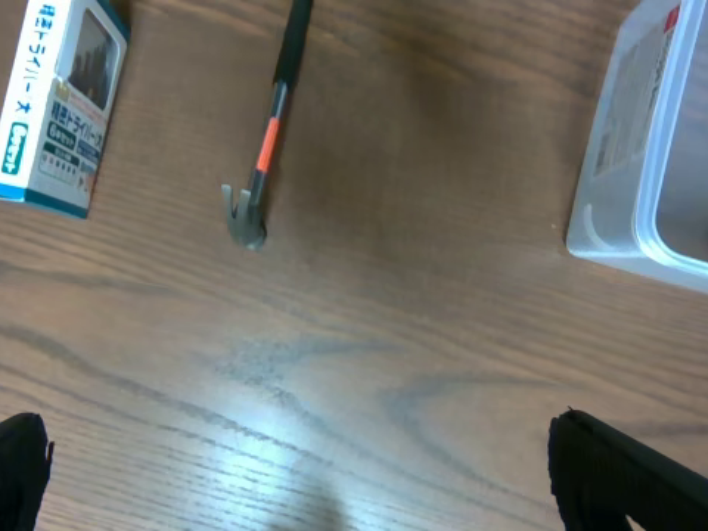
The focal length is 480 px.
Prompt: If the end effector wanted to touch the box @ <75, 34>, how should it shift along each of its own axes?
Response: Left: 5.1 inches, up: 2.8 inches and forward: 8.6 inches.

